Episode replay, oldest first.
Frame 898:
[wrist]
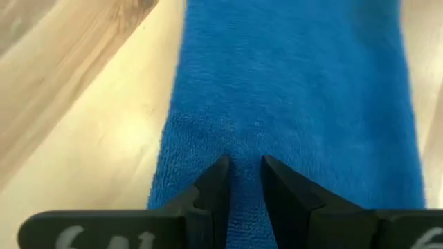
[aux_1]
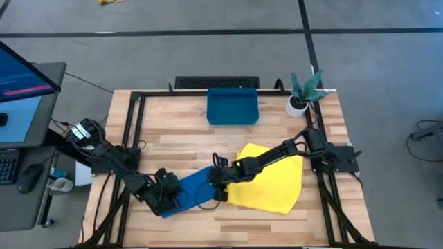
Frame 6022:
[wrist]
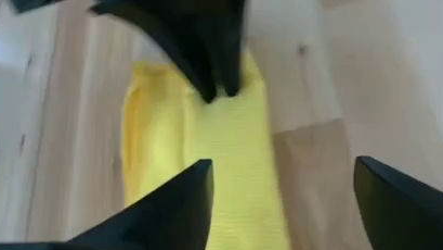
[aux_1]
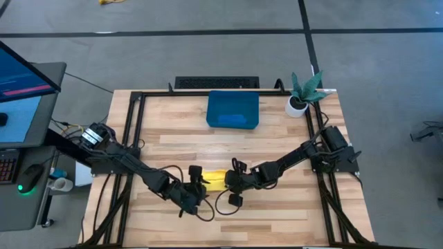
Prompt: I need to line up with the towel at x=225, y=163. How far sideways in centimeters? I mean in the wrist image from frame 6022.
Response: Roughly 2.3 cm to the left.

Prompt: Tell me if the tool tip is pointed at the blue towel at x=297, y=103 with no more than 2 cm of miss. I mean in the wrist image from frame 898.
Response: no

